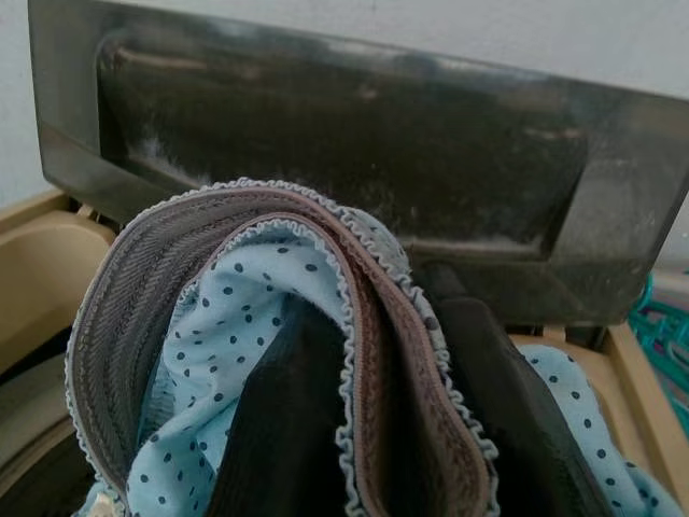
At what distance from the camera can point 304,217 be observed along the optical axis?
0.071 metres

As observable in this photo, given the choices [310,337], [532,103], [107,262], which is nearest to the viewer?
[310,337]

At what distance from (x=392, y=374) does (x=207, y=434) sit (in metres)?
0.046

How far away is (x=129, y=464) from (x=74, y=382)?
0.022 metres

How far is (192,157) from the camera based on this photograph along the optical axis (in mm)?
333

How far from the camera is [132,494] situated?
81 mm

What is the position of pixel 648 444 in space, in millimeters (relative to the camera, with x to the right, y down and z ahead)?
(174, 109, 251)

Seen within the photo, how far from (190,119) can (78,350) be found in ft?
0.872

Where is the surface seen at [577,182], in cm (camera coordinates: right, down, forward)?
(14.5, -4.5, 27.3)

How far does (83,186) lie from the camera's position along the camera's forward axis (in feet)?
1.160

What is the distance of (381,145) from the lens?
29.3 cm

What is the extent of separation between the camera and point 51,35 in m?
0.323

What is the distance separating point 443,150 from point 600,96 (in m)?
0.093

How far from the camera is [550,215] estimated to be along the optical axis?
28.4 centimetres

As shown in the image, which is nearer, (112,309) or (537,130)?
(112,309)

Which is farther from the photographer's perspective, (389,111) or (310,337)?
(389,111)

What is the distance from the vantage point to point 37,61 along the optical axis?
33.2 centimetres

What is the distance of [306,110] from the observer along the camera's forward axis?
0.299 metres

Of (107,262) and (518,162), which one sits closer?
(107,262)

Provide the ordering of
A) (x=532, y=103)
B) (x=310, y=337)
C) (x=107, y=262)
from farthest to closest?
1. (x=532, y=103)
2. (x=107, y=262)
3. (x=310, y=337)

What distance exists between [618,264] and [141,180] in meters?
0.348

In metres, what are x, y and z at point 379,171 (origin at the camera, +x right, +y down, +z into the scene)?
(0.024, -0.056, 0.299)

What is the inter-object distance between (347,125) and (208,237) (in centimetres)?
22.1
